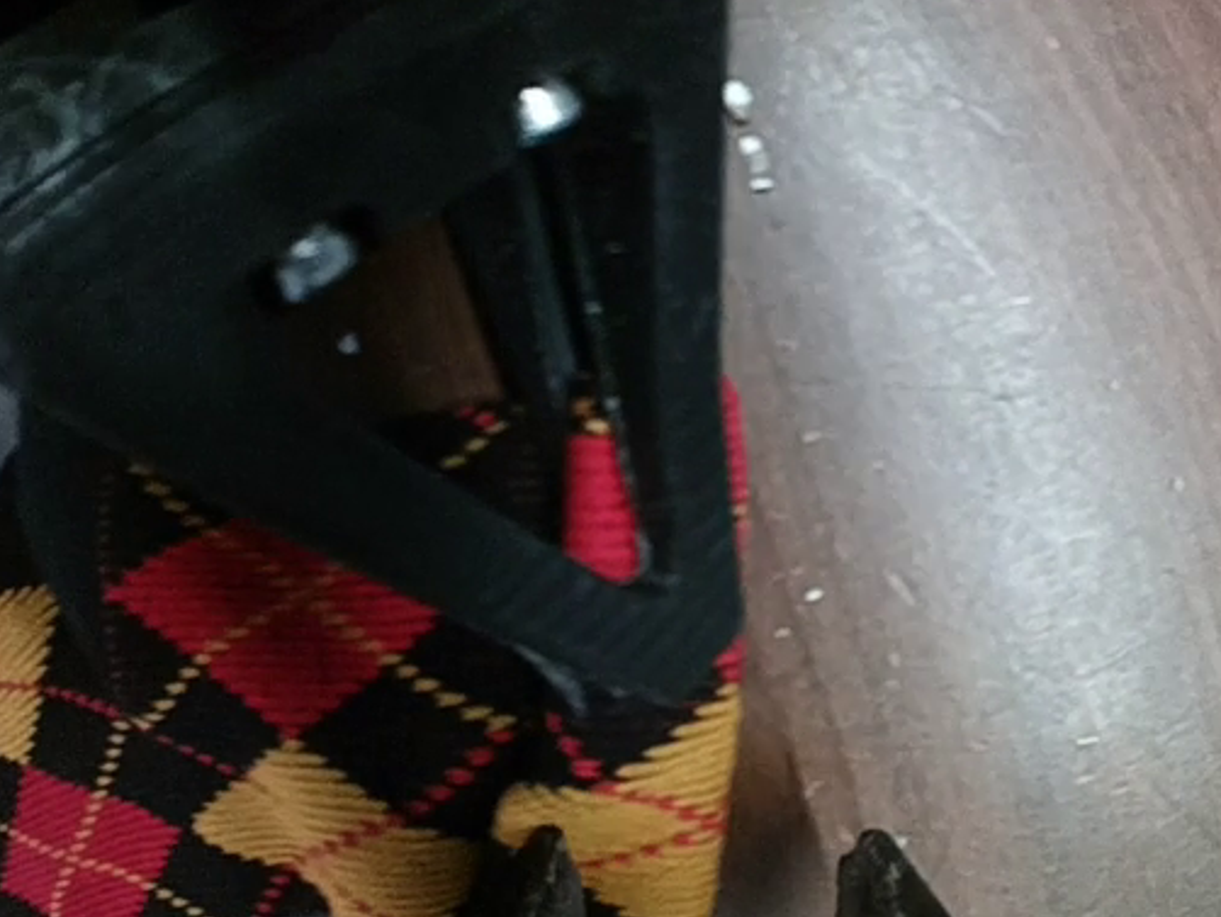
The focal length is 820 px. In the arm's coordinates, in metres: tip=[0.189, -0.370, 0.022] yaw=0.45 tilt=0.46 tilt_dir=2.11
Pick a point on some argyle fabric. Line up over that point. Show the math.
Argyle fabric: pixel (276, 738)
Going straight down, the gripper lands at: (708, 869)
Offset right in the picture ≈ -0.058 m
Offset up in the picture ≈ 0.014 m
Picture right, in the arm's axes = (cos(yaw), sin(yaw)) = (cos(0.45), sin(0.45)) = (0.900, 0.435)
Picture up, in the arm's axes = (-sin(yaw), cos(yaw)) = (-0.435, 0.900)
Move = offset right × picture right + offset up × picture up = -0.058 × (0.900, 0.435) + 0.014 × (-0.435, 0.900) = (-0.058, -0.013) m
Target = tip + move = (0.189, -0.370) + (-0.058, -0.013) = (0.131, -0.383) m
Distance to move = √((-0.058)² + (-0.013)²) = 0.059 m
Lined up to begin with (within 0.02 m)? 0.059 ≥ 0.02, so no
